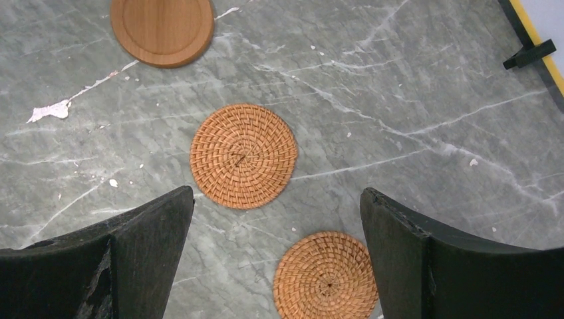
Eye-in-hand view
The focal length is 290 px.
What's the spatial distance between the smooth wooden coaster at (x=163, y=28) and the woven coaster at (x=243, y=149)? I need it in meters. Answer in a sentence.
The woven coaster at (x=243, y=149) lies at a distance from the smooth wooden coaster at (x=163, y=28) of about 0.132 meters.

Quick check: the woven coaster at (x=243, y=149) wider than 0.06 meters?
yes

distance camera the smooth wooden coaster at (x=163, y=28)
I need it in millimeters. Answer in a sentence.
The range from the camera to the smooth wooden coaster at (x=163, y=28) is 261 millimeters.

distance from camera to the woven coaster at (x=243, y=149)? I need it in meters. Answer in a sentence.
The z-distance from the camera to the woven coaster at (x=243, y=149) is 0.270 meters.

